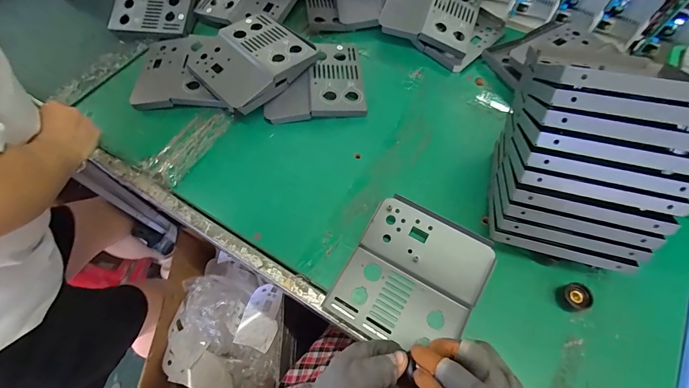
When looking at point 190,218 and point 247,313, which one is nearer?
point 190,218

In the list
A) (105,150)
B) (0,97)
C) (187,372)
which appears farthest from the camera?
(187,372)

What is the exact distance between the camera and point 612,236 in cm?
35.0

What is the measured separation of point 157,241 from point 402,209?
0.701 m

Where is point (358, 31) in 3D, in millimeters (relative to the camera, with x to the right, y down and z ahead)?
(27, -318, 629)

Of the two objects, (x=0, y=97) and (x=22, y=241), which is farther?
(x=22, y=241)

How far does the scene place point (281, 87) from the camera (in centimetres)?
53.1

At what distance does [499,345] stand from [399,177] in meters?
0.253

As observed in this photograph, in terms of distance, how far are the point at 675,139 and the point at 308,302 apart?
41.3 centimetres

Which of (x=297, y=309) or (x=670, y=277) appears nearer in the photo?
(x=670, y=277)

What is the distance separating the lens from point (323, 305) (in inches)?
15.64

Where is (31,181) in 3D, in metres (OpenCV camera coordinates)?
(-0.289, -0.011, 0.296)

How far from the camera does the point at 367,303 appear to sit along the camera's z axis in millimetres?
396

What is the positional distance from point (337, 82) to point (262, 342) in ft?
1.908

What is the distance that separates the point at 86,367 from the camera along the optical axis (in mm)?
479

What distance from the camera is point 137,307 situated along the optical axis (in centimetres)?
56.9

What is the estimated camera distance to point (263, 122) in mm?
527

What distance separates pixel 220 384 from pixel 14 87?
0.641 m

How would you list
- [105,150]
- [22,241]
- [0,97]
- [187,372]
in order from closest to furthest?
[0,97]
[22,241]
[105,150]
[187,372]

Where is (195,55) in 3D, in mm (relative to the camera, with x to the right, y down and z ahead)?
(-262, -243, 565)

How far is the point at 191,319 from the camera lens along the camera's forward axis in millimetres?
690

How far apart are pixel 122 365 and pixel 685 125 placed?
144.8cm

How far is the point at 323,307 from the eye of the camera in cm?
39.9
